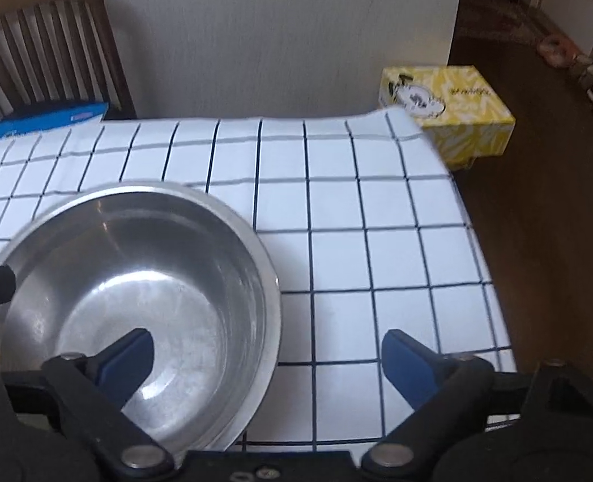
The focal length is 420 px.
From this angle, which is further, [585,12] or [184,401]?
[585,12]

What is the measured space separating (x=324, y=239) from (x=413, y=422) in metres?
0.225

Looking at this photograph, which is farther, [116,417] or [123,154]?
[123,154]

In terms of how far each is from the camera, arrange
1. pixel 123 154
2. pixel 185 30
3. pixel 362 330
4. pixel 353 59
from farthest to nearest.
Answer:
1. pixel 353 59
2. pixel 185 30
3. pixel 123 154
4. pixel 362 330

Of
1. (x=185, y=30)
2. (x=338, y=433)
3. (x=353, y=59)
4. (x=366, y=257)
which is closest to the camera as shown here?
(x=338, y=433)

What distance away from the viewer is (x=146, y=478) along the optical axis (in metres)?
0.051

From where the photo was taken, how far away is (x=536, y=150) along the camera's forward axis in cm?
138.6

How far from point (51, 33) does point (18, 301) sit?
36.20 inches

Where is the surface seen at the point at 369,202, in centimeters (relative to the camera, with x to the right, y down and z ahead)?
(5.4, -2.8, 30.7)

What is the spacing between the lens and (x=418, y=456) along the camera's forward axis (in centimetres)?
5.7

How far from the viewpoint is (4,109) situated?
3.279ft

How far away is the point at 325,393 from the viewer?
0.229m

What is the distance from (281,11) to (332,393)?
0.892 m

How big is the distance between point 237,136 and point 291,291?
0.503 feet

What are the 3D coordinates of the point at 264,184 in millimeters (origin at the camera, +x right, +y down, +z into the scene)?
(-24, -43, 318)

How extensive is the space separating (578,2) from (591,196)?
4.180 feet

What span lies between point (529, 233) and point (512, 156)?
0.346 meters

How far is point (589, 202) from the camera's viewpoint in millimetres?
1244

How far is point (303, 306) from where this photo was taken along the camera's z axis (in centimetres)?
26.1

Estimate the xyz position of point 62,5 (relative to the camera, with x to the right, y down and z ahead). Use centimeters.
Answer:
(-54.0, -55.2, 76.2)

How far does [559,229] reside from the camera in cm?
118.0

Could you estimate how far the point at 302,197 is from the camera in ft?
1.019

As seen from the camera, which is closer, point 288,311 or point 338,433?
point 338,433
